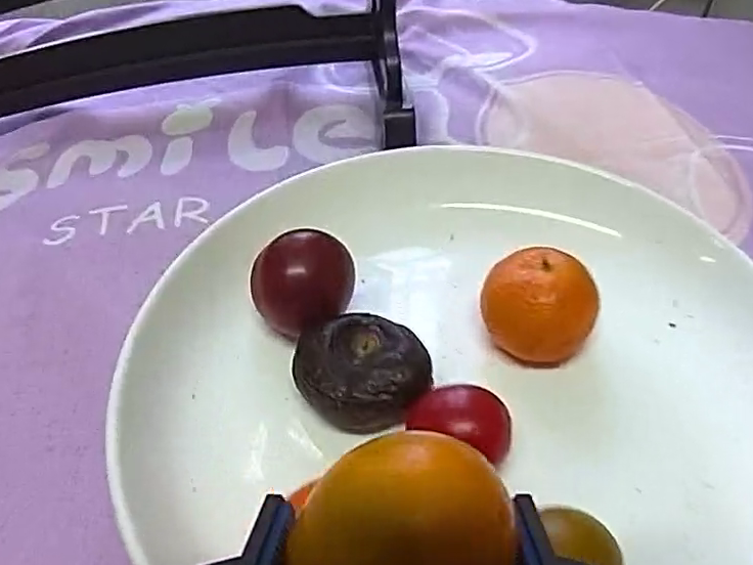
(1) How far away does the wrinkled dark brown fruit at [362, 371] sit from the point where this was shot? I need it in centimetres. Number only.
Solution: 20.2
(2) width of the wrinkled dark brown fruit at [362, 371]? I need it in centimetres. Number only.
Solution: 4.2
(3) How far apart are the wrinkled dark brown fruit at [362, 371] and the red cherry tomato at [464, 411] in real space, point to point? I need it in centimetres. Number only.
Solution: 3.6
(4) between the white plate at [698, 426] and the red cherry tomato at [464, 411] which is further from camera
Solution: white plate
